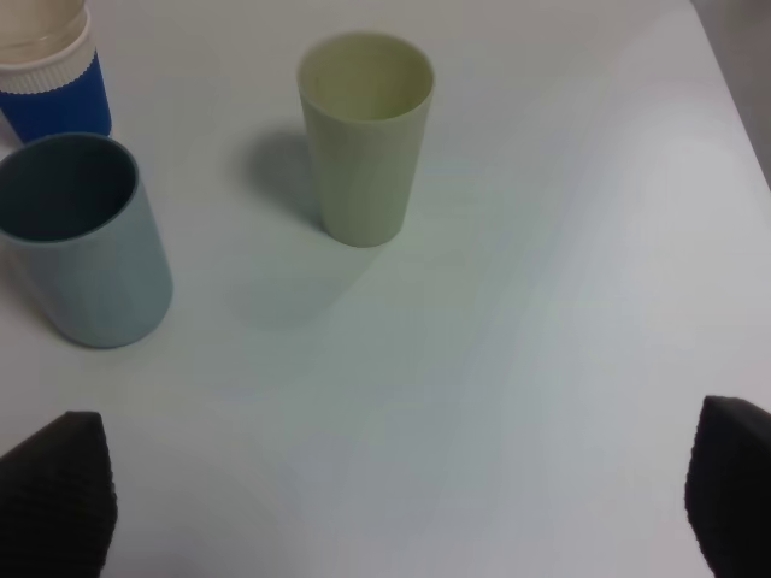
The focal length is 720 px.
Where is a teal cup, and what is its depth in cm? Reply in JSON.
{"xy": [83, 242], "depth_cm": 31.9}
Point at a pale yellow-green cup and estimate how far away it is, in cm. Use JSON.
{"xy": [365, 139], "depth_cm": 35.9}
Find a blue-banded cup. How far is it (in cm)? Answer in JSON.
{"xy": [51, 78], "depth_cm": 41.7}
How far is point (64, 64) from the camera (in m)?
0.42
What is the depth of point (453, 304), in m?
0.42
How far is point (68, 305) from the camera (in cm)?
36.1
